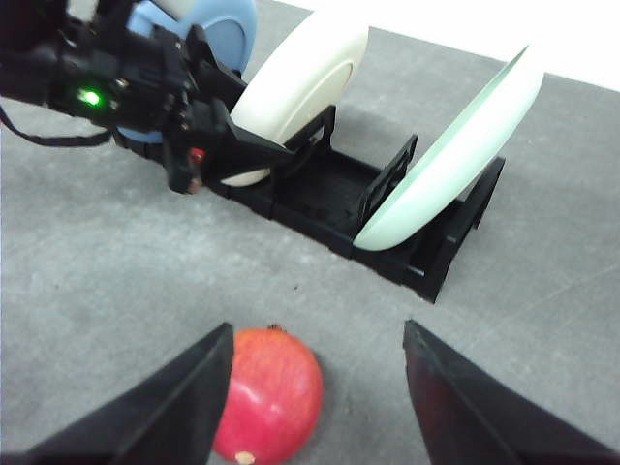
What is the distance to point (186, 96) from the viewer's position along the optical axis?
288 millimetres

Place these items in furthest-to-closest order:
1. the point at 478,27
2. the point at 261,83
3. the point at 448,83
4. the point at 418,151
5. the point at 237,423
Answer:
the point at 478,27 → the point at 448,83 → the point at 418,151 → the point at 261,83 → the point at 237,423

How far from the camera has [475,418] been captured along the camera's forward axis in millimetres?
79

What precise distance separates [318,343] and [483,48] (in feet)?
1.84

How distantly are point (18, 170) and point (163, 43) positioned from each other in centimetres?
29.4

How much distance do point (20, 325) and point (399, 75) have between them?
54.7cm

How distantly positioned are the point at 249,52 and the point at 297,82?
19.2cm

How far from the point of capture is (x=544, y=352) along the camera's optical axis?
34.3cm

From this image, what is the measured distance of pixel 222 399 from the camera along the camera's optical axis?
11.1cm

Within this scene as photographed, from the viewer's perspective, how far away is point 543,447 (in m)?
0.07

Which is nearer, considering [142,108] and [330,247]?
[142,108]

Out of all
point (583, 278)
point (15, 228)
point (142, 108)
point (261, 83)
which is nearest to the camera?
point (142, 108)

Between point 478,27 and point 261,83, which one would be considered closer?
point 261,83

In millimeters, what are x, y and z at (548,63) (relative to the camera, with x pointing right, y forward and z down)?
(337, 643, -245)

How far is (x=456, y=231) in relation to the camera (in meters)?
0.32

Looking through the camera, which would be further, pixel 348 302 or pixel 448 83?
pixel 448 83

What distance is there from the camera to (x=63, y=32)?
254mm

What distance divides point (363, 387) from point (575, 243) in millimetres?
256

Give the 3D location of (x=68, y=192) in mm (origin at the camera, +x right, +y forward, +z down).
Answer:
(-258, 454, -40)

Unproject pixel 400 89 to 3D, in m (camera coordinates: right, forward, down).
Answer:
(0.114, 0.609, -0.197)

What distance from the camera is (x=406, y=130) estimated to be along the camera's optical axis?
0.55 meters

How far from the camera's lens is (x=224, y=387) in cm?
11.3

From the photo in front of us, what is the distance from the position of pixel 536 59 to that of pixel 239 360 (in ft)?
0.85
